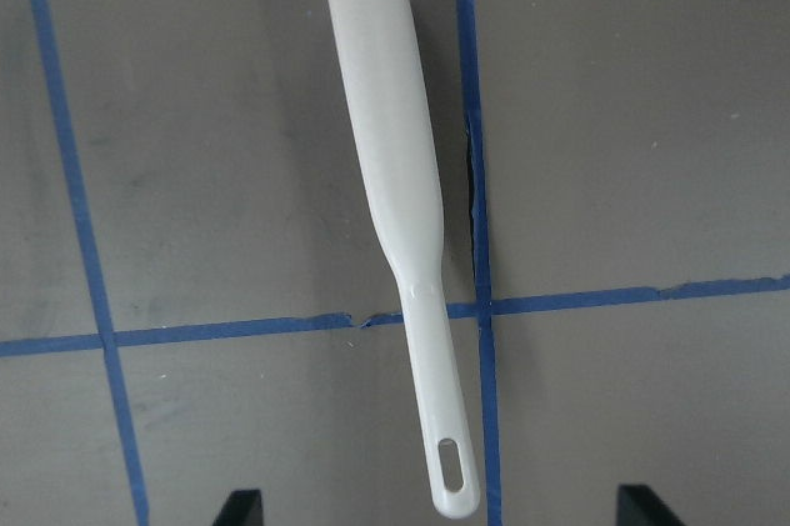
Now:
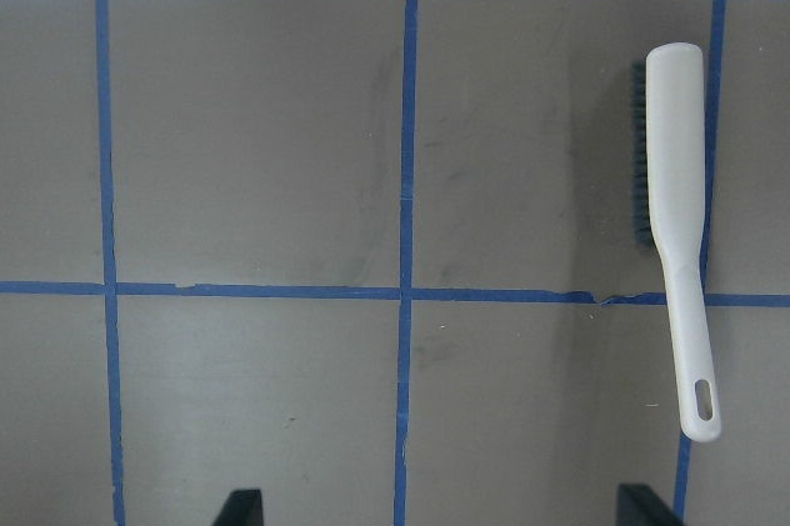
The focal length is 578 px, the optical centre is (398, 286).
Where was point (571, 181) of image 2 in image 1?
[294, 172]
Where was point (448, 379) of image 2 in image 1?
[184, 438]
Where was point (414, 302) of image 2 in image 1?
[121, 350]
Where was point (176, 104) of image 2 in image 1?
out of view
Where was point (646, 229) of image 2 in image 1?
hidden
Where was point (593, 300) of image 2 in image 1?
[349, 323]
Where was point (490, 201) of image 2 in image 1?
[192, 210]
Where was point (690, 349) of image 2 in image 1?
[430, 398]
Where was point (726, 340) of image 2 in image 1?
[528, 355]
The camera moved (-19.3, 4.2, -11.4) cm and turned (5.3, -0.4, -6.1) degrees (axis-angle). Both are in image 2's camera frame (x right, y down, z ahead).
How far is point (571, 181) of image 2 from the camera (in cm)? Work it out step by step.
Same point in image 1: (294, 172)
Lens distortion: small
With the camera's turn undone = (294, 172) rotated by (-5.3, 0.4, 6.1) degrees = (309, 217)
Disparity in x = 309 - 571 = -262 px
Pixels from centre = 309 - 398 = -89 px
Depth = (focal length · move right - pixels from centre · move ahead) / disparity = (578 · (-19.3) - (-89) · (-11.4)) / (-262) = (-11155.4 - 1014.6) / (-262) = -12170 / (-262) = 46.5 cm
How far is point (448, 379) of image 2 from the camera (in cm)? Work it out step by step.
Same point in image 1: (184, 438)
Lens distortion: small
With the camera's turn undone = (184, 438) rotated by (-5.3, 0.4, 6.1) degrees = (165, 472)
Disparity in x = 165 - 448 = -283 px
Pixels from centre = 165 - 398 = -233 px
Depth = (focal length · move right - pixels from centre · move ahead) / disparity = (578 · (-19.3) - (-233) · (-11.4)) / (-283) = (-11155.4 - 2656.2) / (-283) = -13811.6 / (-283) = 48.8 cm
